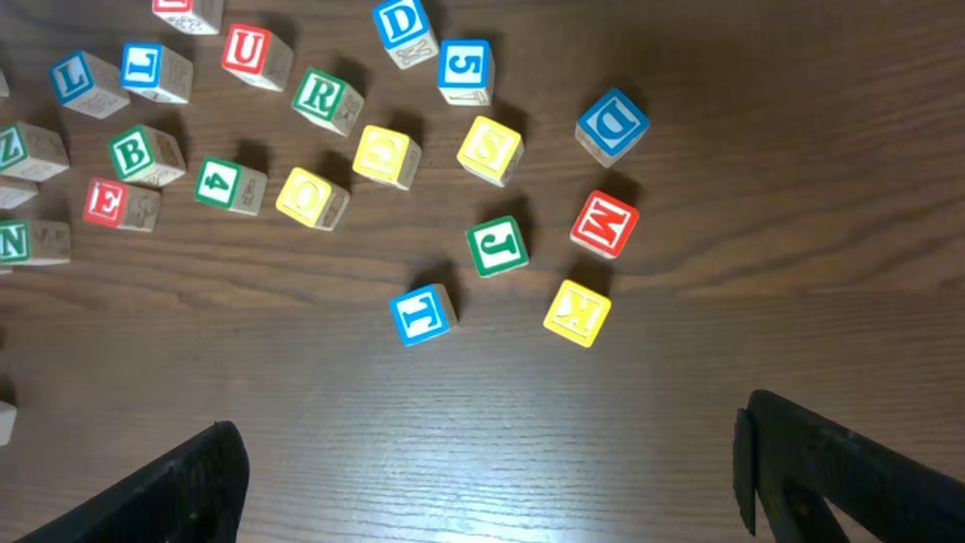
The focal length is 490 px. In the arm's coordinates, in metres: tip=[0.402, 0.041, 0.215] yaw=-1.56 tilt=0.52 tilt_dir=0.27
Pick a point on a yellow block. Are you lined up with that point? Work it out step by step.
Yellow block: pixel (581, 308)
Where the gripper would land: (529, 347)
Offset right in the image ≈ 0.030 m
Offset up in the image ≈ 0.026 m
Image right, in the arm's axes = (cos(yaw), sin(yaw)) = (cos(-1.56), sin(-1.56)) = (0.011, -1.000)
Image up, in the arm's axes = (-sin(yaw), cos(yaw)) = (1.000, 0.011)
Move = offset right × image right + offset up × image up = 0.030 × (0.011, -1.000) + 0.026 × (1.000, 0.011) = (0.026, -0.030) m
New position = tip + move = (0.402, 0.041) + (0.026, -0.030) = (0.428, 0.011) m
Distance to move = √(0.026² + (-0.030)²) = 0.040 m
Lined up (within 0.02 m)? 0.040 ≥ 0.02, so no
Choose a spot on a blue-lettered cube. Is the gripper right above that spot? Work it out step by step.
Blue-lettered cube: pixel (424, 314)
Where the gripper would land: (529, 347)
Offset right in the image ≈ -0.062 m
Offset up in the image ≈ 0.021 m
Image right, in the arm's axes = (cos(yaw), sin(yaw)) = (cos(-1.56), sin(-1.56)) = (0.011, -1.000)
Image up, in the arm's axes = (-sin(yaw), cos(yaw)) = (1.000, 0.011)
Move = offset right × image right + offset up × image up = -0.062 × (0.011, -1.000) + 0.021 × (1.000, 0.011) = (0.020, 0.062) m
New position = tip + move = (0.402, 0.041) + (0.020, 0.062) = (0.422, 0.103) m
Distance to move = √(0.020² + 0.062²) = 0.065 m
Lined up (within 0.02 m)? 0.065 ≥ 0.02, so no
